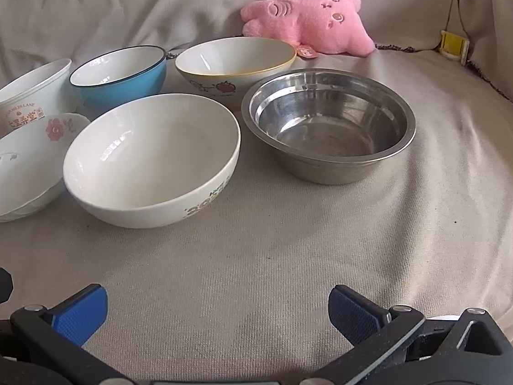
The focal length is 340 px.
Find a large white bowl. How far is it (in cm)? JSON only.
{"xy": [154, 160], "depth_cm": 33.9}
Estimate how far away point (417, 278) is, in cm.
23.8
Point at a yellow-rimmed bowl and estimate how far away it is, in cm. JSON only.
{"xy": [228, 64], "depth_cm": 45.4}
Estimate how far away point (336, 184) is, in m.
0.30
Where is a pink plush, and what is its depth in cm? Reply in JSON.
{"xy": [324, 23], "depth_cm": 51.8}
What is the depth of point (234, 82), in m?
0.36
